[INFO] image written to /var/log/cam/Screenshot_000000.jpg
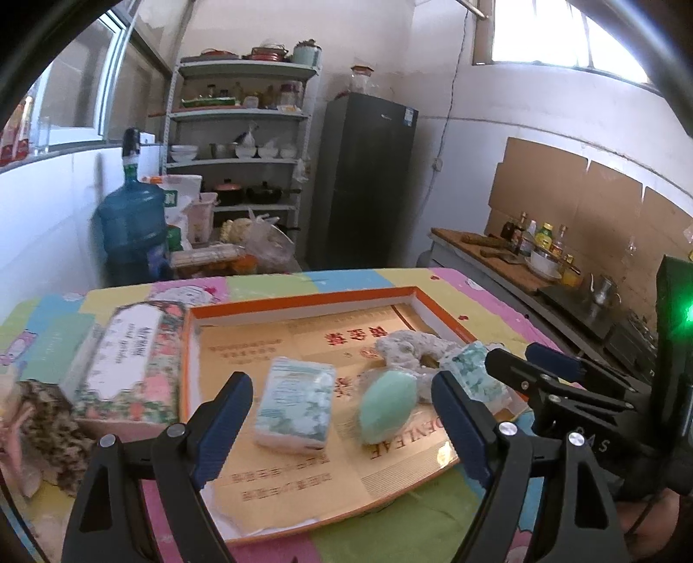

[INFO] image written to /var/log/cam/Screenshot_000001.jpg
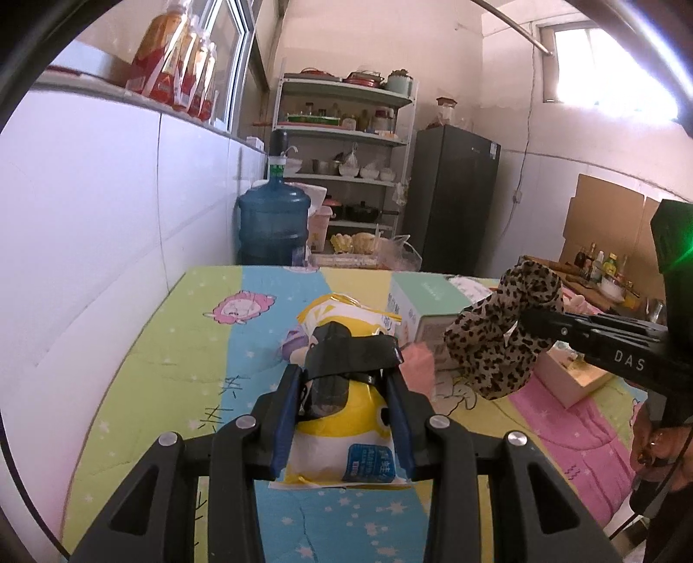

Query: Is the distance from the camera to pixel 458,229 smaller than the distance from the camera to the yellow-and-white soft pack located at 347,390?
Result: nope
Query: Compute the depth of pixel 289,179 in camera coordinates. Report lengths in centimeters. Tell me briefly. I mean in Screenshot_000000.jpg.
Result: From the lens, pixel 289,179 is about 195.7 centimeters away.
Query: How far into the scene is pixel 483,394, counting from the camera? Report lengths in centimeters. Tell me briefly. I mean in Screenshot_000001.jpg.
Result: Measured from the camera, pixel 483,394 is 17.6 centimeters away.
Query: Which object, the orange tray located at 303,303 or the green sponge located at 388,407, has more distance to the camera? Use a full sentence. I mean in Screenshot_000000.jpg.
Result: Comparing the green sponge located at 388,407 and the orange tray located at 303,303, the more distant object is the orange tray.
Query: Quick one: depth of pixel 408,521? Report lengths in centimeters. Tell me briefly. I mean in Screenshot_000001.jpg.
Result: The camera is separated from pixel 408,521 by 11.8 centimeters.
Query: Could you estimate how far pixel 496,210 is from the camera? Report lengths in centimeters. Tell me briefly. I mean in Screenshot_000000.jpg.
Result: The depth of pixel 496,210 is 134.3 centimeters.
